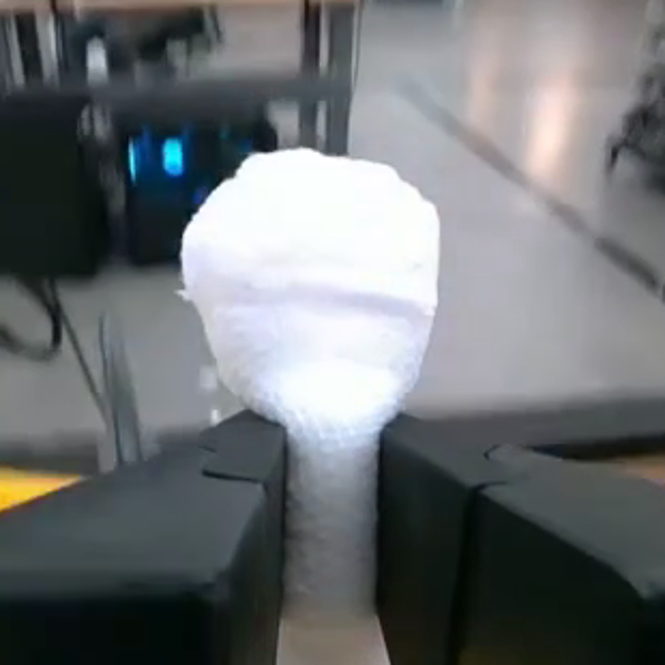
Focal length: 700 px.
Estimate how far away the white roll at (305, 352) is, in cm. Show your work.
True size ≈ 6.5 cm
Edges: (294, 613), (315, 152)
Apparent size = sqrt((315 - 294)^2 + (613 - 152)^2) = 461 px
Distance = focal length * true size / apparent size = 700 * 6.5 / 461 = 9.9 cm
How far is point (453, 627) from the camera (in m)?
0.068
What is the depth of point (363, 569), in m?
0.092
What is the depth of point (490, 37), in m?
4.851
